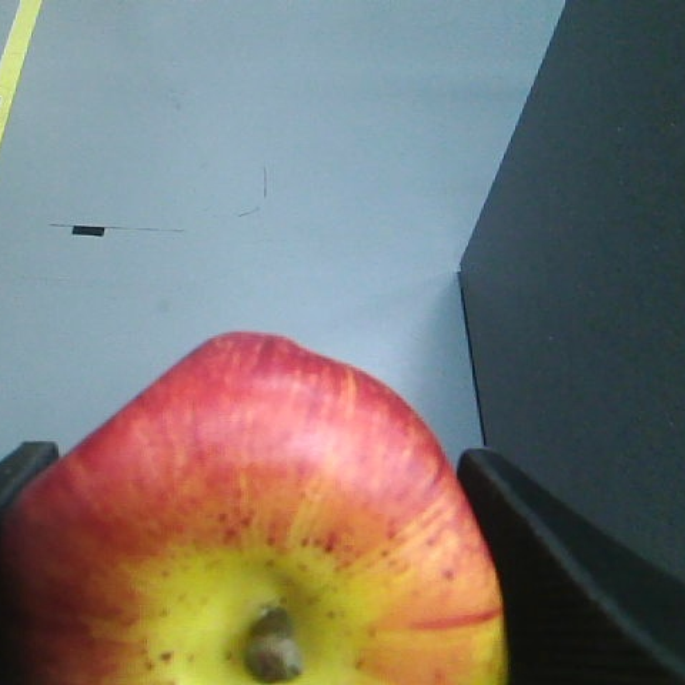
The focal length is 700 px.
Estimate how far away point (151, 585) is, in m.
0.093
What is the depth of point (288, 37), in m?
1.685
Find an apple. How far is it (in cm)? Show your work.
Location: (266, 524)
Edge pixels: (10, 508), (470, 508)
Size in pixels = 470 − 10 = 460 px
Physical size ≈ 6.7 cm
Distance from the camera = focal length × physical size / size in pixels = 700 × 6.7 / 460 = 10.2 cm
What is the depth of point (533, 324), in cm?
94.5
